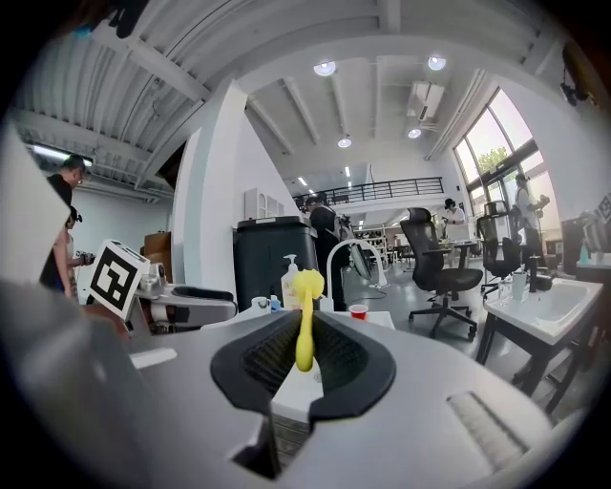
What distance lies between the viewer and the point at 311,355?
3.19 inches

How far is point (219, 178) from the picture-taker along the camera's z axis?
2.604 feet

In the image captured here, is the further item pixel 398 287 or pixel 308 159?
pixel 308 159

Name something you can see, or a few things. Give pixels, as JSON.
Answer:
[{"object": "yellow brush", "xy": [306, 286]}]

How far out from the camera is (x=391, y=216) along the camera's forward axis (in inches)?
218.03

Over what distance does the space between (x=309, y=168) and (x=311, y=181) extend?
79.4cm

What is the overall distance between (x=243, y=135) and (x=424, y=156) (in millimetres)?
6396

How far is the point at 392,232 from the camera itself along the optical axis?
533.6 cm

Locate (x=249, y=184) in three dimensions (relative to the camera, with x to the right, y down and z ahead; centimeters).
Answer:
(-106.0, -98.6, 238.7)

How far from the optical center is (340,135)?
507.8cm

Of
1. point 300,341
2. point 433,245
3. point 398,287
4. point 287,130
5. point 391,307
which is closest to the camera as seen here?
point 300,341

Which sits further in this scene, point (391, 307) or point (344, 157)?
point (344, 157)

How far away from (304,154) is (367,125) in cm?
285.7

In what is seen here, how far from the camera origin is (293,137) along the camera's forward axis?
213.60 inches

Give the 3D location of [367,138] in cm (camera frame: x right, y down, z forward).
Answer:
(239.6, -413.3, 496.0)

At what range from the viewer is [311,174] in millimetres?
6036

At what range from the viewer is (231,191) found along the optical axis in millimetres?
898

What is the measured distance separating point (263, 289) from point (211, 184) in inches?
28.86
